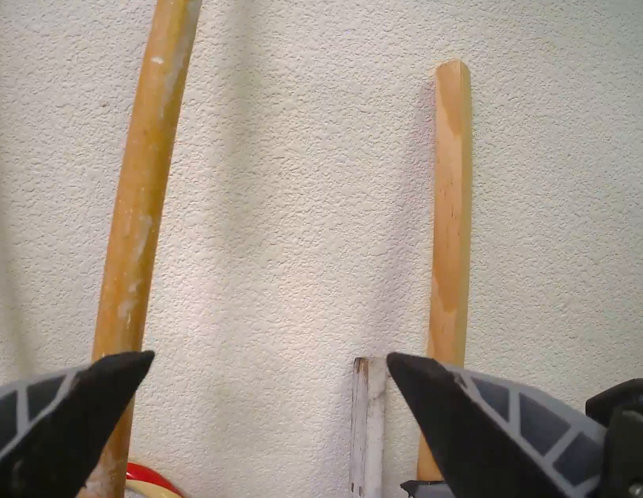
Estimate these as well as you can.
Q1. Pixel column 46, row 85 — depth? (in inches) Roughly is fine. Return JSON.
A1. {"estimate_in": 10}

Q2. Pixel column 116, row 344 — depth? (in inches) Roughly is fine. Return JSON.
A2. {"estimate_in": 7}

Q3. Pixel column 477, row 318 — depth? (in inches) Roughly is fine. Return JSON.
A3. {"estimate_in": 13}

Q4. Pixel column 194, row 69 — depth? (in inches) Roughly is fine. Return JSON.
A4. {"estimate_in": 10}

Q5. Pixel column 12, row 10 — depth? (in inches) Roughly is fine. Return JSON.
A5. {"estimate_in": 9}

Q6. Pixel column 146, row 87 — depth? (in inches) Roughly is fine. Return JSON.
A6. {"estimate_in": 7}

